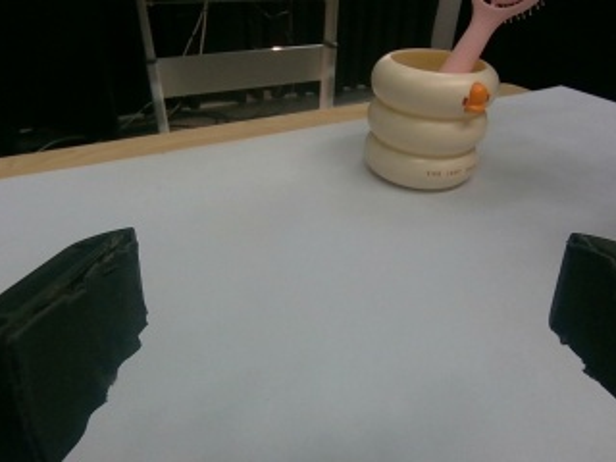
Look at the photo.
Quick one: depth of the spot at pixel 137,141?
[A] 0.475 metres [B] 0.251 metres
[A] 0.475 metres
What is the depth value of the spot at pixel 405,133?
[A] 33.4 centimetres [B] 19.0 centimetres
[A] 33.4 centimetres
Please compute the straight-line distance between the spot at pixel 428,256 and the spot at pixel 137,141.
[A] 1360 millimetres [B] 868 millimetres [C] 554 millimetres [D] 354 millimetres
[D] 354 millimetres
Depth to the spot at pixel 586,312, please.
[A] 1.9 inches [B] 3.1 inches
[B] 3.1 inches
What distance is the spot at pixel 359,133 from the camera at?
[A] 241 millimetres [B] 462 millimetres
[B] 462 millimetres
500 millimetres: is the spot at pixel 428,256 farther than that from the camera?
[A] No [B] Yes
[A] No
